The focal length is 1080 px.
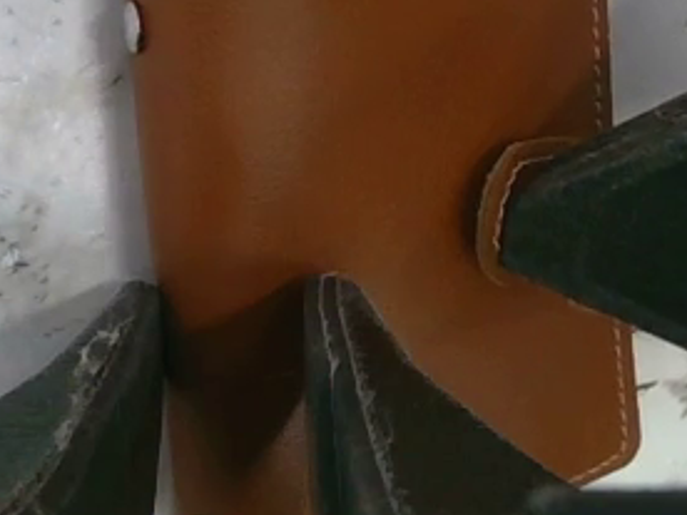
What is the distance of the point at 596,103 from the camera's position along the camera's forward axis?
0.17 meters

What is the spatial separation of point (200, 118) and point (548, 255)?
2.01 inches

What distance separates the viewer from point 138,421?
11.6 centimetres

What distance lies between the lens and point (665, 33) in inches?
7.66

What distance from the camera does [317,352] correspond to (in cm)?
13.3

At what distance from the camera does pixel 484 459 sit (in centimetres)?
8.6

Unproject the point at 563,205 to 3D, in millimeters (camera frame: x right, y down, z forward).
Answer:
(29, -7, 146)

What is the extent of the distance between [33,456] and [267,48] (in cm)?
7.2

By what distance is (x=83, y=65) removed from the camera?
13.9 cm

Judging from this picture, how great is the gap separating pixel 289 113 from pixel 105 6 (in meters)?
0.03

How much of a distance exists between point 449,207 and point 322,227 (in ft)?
0.07

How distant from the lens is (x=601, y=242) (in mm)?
145

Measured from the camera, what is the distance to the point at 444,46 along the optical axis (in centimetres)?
15.2

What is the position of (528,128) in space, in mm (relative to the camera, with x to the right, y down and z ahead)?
(28, -20, 162)

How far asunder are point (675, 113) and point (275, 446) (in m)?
0.07

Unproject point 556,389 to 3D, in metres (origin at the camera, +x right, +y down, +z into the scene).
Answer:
(0.034, 0.021, 0.178)

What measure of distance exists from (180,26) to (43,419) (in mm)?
62

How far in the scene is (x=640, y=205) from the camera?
139 millimetres
